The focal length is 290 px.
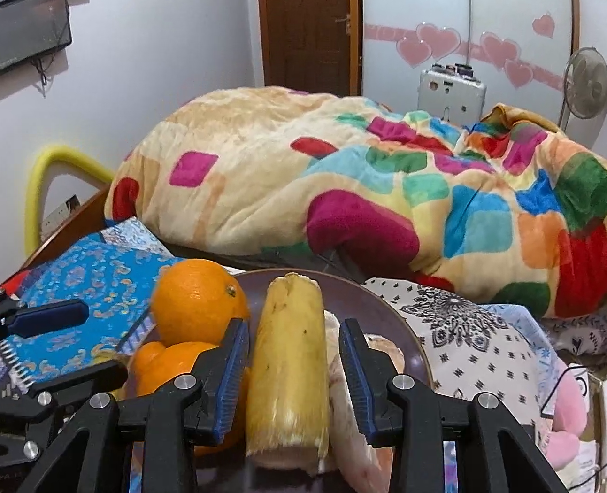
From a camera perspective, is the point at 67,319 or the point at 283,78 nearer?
the point at 67,319

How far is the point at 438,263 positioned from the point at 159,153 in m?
0.60

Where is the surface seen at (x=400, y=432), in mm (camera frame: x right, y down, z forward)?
(26, 47, 60)

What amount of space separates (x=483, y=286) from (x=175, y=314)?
1.252 feet

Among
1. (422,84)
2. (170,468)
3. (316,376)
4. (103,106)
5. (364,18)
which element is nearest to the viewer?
(170,468)

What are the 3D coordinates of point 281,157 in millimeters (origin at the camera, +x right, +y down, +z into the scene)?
(-36, -155, 487)

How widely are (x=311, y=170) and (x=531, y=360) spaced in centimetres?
36.9

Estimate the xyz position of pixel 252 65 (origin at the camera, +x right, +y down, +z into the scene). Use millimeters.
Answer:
(-451, -1693, 2296)

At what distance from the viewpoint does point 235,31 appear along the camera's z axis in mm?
1893

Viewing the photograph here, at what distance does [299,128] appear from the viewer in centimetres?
62.5

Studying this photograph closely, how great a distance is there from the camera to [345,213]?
1.157ft

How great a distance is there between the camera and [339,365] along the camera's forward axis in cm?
14.3

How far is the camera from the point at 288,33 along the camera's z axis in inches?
79.97

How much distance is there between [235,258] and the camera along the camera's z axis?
43.7 cm

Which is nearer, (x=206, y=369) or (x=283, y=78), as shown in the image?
(x=206, y=369)

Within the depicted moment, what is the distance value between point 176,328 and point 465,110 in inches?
62.91

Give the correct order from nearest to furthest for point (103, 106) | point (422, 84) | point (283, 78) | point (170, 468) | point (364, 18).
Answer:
1. point (170, 468)
2. point (103, 106)
3. point (422, 84)
4. point (364, 18)
5. point (283, 78)

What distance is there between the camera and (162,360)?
12.2 centimetres

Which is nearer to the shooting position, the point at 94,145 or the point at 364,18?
the point at 94,145

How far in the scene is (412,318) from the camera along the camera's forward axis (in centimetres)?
20.4

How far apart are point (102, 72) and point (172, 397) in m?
1.55

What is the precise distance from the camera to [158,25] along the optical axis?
3.800ft

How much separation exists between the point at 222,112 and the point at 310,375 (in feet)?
2.14
